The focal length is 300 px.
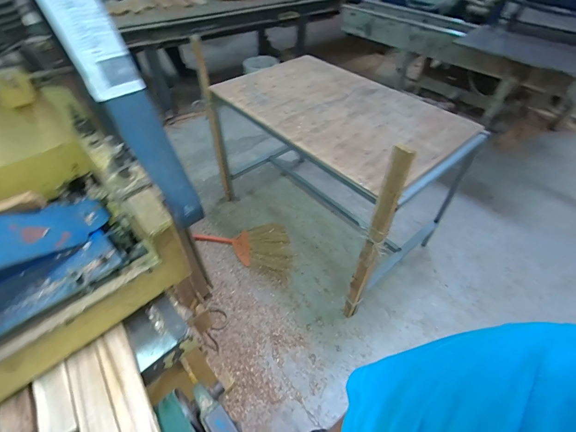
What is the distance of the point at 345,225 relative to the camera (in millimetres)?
1920

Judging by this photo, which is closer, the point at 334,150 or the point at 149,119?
the point at 149,119

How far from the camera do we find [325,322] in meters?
1.505

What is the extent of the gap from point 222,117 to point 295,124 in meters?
1.528

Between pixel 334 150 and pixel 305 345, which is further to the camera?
pixel 305 345

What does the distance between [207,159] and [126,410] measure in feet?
7.173

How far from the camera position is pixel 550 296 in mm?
1620

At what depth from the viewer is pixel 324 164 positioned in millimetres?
1117

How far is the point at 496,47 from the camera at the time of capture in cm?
168.6

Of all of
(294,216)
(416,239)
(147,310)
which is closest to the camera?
(147,310)

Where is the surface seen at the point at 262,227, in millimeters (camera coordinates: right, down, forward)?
(-162, 70, 1901)

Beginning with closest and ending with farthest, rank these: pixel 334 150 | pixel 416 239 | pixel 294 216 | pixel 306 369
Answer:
pixel 334 150 → pixel 306 369 → pixel 416 239 → pixel 294 216

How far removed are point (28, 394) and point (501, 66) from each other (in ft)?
7.876

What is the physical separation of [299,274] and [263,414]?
26.87 inches

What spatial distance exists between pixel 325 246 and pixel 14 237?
1438 mm

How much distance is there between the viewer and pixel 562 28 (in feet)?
5.676

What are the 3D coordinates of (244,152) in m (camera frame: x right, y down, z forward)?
(-0.351, -0.516, 2.444)

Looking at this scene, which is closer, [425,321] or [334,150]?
[334,150]

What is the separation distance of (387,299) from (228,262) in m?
0.891

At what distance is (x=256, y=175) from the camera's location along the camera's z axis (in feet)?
7.341

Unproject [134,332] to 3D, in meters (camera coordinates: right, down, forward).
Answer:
(-0.351, 0.266, 0.691)

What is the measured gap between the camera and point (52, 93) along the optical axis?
73.2 centimetres

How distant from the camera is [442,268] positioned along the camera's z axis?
66.31 inches
